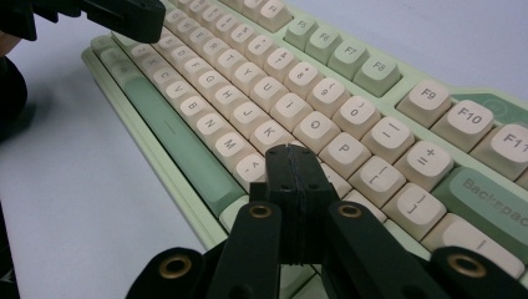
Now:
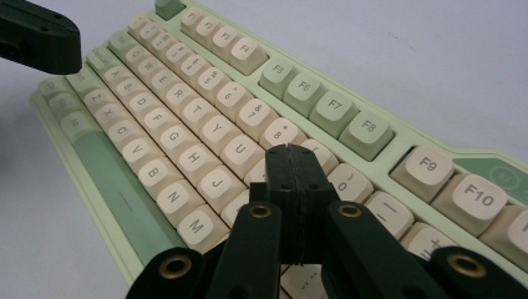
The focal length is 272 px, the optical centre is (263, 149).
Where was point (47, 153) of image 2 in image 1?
[95, 102]
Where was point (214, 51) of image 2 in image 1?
[245, 13]
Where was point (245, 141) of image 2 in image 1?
[272, 81]
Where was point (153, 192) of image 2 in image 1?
[193, 120]
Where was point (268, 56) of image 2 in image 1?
[292, 17]
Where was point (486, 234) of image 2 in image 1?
[474, 149]
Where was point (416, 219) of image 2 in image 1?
[416, 139]
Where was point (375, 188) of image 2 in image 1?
[382, 116]
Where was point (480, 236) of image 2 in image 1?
[470, 151]
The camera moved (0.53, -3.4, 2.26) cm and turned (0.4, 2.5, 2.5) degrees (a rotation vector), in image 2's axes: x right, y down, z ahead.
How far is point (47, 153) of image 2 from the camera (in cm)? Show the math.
Match in image 1: (95, 102)
Lens distortion: small
Corrected for the turn = (95, 102) rotated by (-0.4, -2.5, -2.5) degrees = (76, 110)
Disparity in y = 110 - 153 = -43 px
Pixels from centre = 110 - 149 = -39 px
Depth = (focal length * move down - pixels from centre * move ahead) / disparity = (272 * (-3.4) - (-39) * 2.26) / (-43) = (-924.8 - (-88.14)) / (-43) = -836.66 / (-43) = 19.5 cm
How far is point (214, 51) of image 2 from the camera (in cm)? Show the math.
Match in image 1: (245, 13)
Lens distortion: small
Corrected for the turn = (245, 13) rotated by (-0.4, -2.5, -2.5) degrees = (227, 16)
Disparity in y = 16 - 51 = -35 px
Pixels from centre = 16 - 149 = -133 px
Depth = (focal length * move down - pixels from centre * move ahead) / disparity = (272 * (-3.4) - (-133) * 2.26) / (-35) = (-924.8 - (-300.58)) / (-35) = -624.22 / (-35) = 17.8 cm
